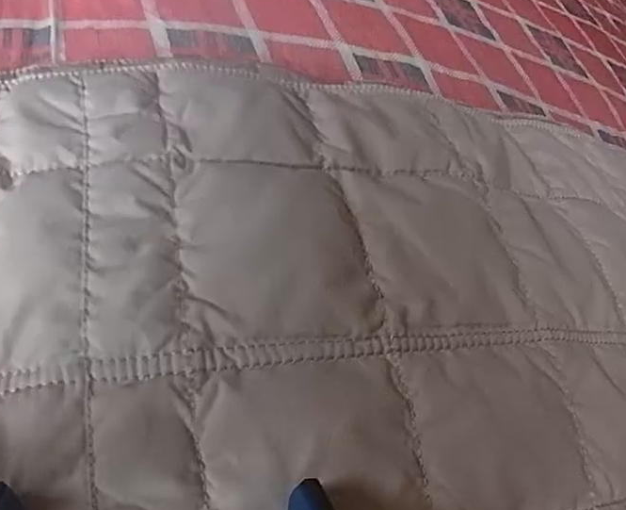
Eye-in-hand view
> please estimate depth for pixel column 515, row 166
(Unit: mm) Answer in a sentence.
The camera is 236mm from pixel column 515, row 166.
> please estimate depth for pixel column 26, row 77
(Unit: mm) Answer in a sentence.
The camera is 174mm from pixel column 26, row 77.
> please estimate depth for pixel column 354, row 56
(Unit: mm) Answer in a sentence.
The camera is 287mm from pixel column 354, row 56.
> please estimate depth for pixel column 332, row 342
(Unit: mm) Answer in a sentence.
The camera is 148mm from pixel column 332, row 342.
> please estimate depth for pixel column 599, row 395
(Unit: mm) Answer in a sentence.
The camera is 176mm from pixel column 599, row 395.
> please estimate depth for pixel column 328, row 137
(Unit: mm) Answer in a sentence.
The camera is 195mm from pixel column 328, row 137.
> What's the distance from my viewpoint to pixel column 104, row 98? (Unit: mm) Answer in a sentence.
It's 174mm away.
